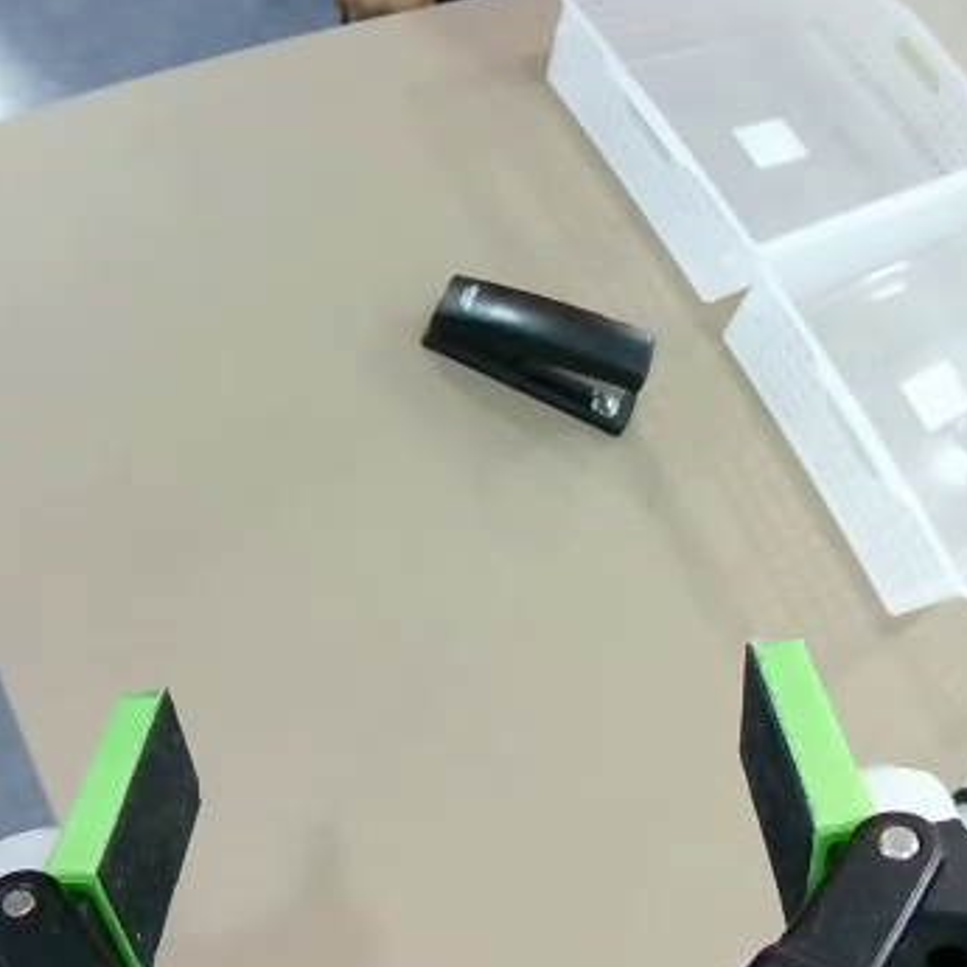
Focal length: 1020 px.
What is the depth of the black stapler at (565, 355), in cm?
52.2
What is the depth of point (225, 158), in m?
0.586
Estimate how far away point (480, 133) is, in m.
0.622
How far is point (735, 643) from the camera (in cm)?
49.6
